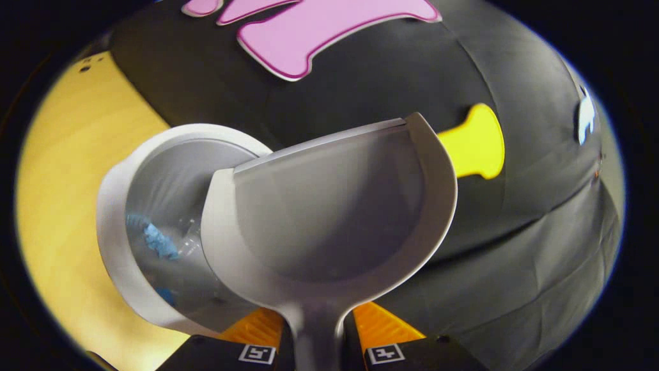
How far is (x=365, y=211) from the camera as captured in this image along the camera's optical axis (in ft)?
0.587

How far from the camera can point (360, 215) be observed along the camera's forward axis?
0.179m

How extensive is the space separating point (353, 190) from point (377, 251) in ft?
0.217

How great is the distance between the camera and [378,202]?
0.179 m

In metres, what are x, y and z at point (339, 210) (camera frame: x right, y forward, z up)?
(0.009, 0.185, -0.025)

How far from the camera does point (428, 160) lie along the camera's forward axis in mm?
173

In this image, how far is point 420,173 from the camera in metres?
0.179

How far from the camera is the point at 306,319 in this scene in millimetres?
105

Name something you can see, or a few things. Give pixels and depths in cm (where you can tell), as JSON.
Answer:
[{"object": "black cloth wall", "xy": [521, 244]}, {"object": "grey dustpan", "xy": [335, 206], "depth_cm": 18.6}]

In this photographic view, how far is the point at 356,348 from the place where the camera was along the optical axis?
70 mm

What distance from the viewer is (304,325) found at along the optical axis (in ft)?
0.328

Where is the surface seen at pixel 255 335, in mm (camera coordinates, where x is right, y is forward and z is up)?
(-40, 79, -94)

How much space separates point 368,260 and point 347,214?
5.0 cm
